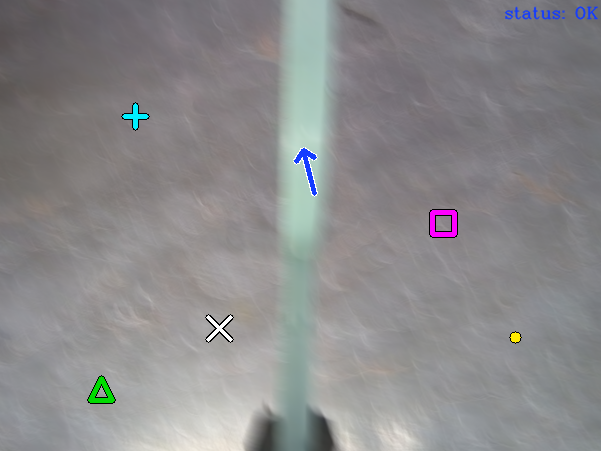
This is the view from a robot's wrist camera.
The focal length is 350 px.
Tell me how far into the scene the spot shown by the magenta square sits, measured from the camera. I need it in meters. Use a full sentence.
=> The depth of the spot shown by the magenta square is 0.284 m.
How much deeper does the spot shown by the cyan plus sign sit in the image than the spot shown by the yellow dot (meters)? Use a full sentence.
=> The camera's distance to the spot shown by the cyan plus sign is greater than its distance to the spot shown by the yellow dot by 0.044 m.
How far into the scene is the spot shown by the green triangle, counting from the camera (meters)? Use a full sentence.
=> The depth at the spot shown by the green triangle is 0.284 m.
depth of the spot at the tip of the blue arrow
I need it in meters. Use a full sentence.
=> Looking through the camera, the spot at the tip of the blue arrow is about 0.078 m away.
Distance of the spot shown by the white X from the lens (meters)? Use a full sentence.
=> Along the camera's viewing axis, the spot shown by the white X is 0.284 m out.
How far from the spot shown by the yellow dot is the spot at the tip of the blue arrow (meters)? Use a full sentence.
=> As the crow flies, the spot at the tip of the blue arrow to the spot shown by the yellow dot is 0.267 m.
